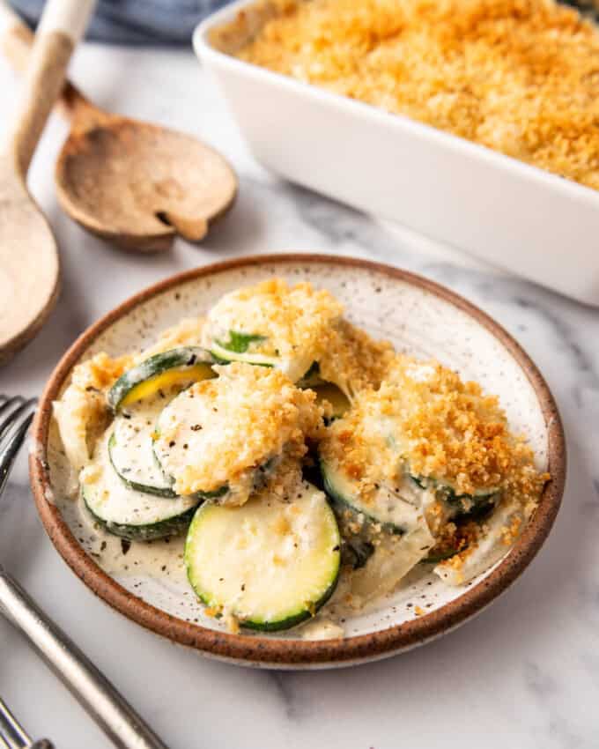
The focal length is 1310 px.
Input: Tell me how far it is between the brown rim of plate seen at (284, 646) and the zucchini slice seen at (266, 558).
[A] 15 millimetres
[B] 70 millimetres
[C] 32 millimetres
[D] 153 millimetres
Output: C
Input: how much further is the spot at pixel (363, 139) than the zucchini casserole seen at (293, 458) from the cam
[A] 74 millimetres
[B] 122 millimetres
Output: B
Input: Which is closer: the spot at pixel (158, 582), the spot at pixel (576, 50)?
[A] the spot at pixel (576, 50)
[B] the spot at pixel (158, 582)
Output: B
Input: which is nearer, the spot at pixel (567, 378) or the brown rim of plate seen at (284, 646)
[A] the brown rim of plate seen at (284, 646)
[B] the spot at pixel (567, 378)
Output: A
